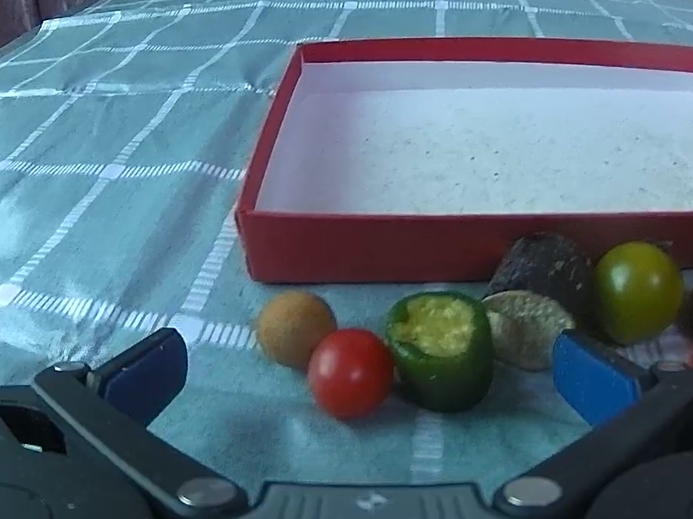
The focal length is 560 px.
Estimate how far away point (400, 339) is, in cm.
15.3
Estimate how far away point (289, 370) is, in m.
0.176
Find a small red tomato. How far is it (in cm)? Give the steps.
Location: (351, 372)
Endpoints: (317, 405), (382, 340)
Size in pixels = √((382 − 317)² + (405 − 340)²) = 92 px
Actual size ≈ 2.7 cm
Depth = focal length × actual size / size in pixels = 560 × 2.7 / 92 = 16.4 cm
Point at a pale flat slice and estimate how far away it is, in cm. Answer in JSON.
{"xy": [525, 327], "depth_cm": 16.6}
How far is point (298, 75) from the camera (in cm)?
33.5
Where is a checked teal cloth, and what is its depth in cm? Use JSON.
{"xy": [37, 204], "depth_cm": 26.2}
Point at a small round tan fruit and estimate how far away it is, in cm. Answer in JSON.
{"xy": [298, 327], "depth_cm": 17.1}
